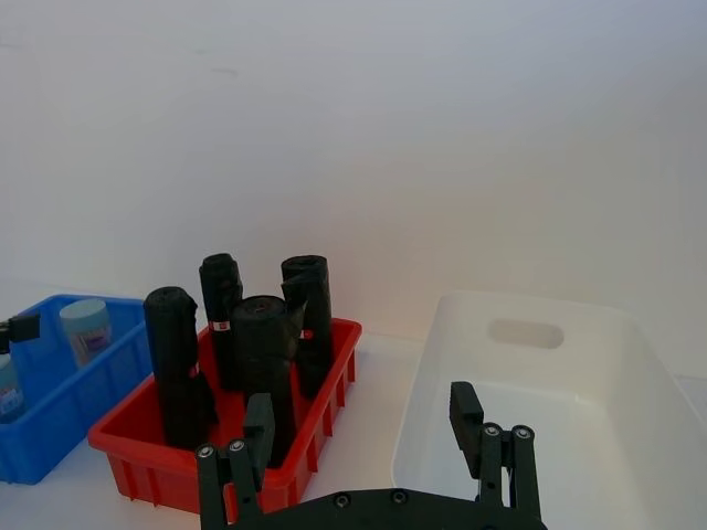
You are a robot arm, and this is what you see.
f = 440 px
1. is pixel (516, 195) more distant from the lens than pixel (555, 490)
yes
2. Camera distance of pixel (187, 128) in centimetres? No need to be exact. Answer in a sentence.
The estimated depth of pixel (187, 128) from the camera is 59 cm.
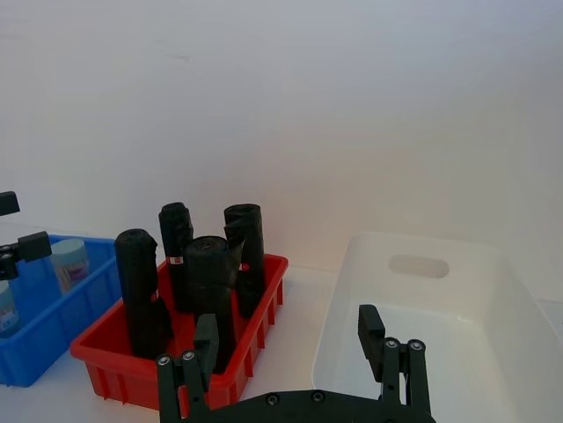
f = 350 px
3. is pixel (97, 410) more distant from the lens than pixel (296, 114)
no
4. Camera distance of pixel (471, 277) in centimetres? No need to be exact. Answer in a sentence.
The estimated depth of pixel (471, 277) from the camera is 46 cm.
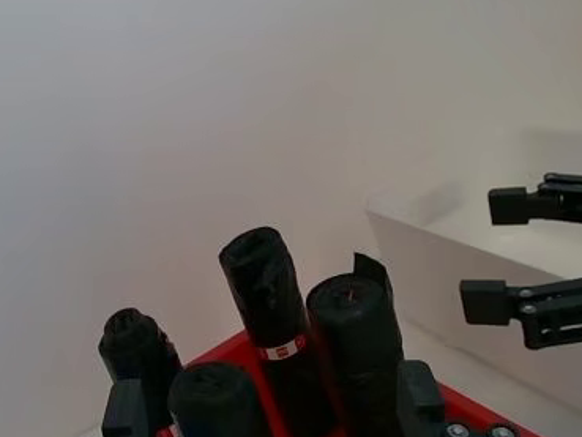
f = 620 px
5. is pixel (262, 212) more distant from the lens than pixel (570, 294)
yes
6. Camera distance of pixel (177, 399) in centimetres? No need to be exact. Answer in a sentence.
The estimated depth of pixel (177, 399) from the camera is 28 cm.
